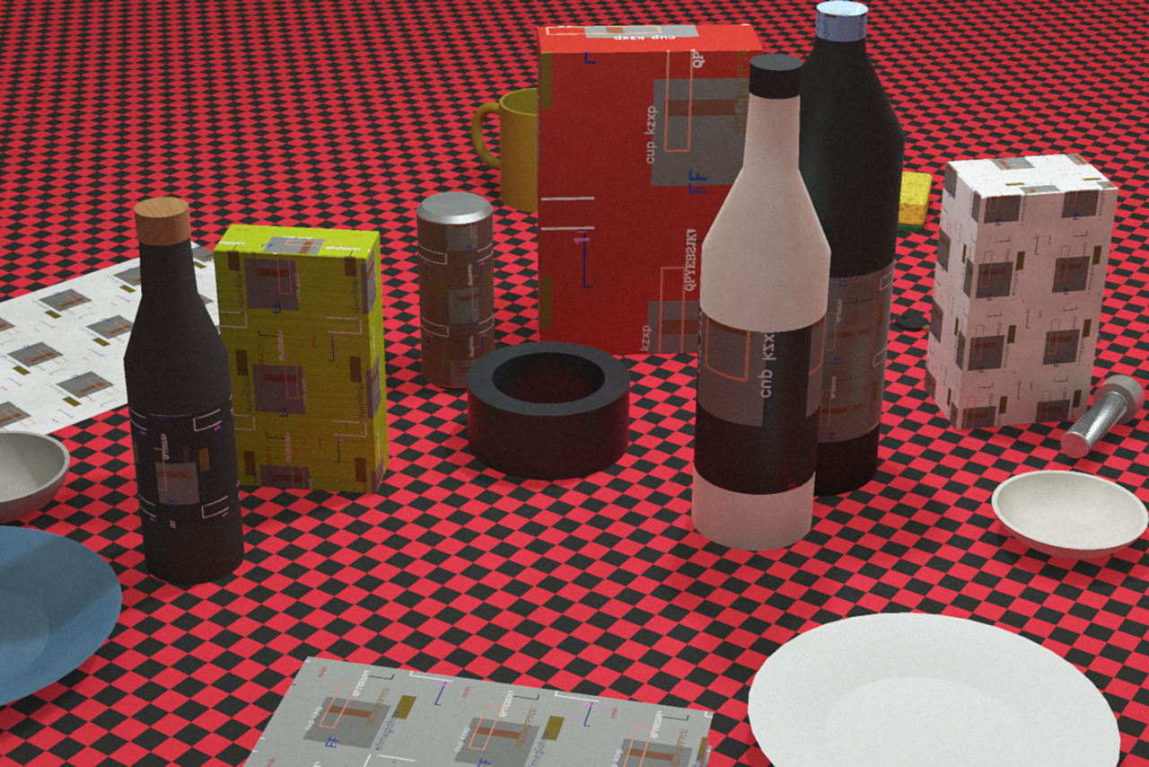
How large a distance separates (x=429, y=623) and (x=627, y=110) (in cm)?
41.7

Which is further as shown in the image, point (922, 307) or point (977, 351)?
point (922, 307)

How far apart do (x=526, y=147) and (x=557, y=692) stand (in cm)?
72.9

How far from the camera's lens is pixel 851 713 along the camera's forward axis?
1.060 meters

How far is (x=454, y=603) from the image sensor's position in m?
1.159

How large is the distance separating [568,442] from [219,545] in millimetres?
241

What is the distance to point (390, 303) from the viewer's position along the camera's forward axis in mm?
1532

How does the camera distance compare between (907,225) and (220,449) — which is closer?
(220,449)

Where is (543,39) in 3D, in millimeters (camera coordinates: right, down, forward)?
(-22, -239, 1368)

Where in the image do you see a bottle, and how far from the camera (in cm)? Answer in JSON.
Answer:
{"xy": [180, 410], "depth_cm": 112.2}

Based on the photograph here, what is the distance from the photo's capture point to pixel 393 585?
117.7 cm

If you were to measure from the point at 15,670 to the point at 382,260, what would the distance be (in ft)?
1.954

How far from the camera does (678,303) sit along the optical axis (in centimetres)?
143.7

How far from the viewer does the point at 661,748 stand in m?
1.002

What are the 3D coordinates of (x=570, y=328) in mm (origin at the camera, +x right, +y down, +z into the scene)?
(-3, -41, 1441)

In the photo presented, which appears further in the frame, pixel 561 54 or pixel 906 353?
pixel 906 353

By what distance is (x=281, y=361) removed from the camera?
4.050ft

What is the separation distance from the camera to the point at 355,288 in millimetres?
1205

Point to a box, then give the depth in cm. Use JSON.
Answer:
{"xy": [1018, 289], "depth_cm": 131.0}
